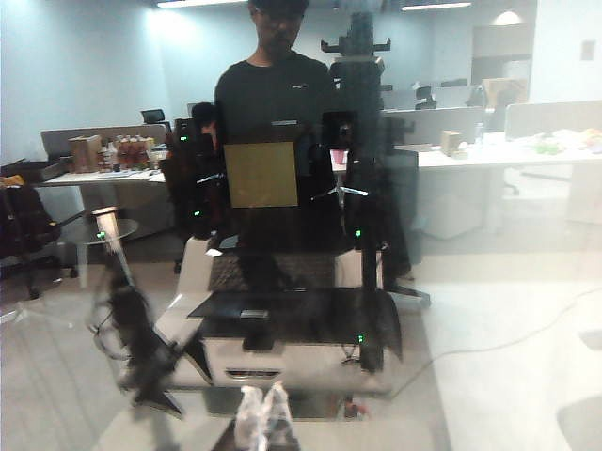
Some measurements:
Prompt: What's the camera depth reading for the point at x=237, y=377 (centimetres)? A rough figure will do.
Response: Around 109 cm.

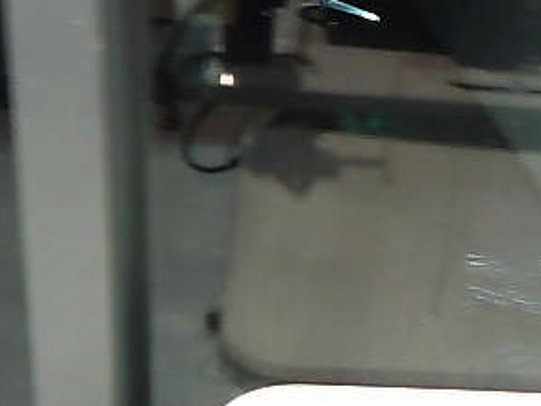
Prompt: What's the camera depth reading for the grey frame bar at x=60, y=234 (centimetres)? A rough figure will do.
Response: Around 38 cm.

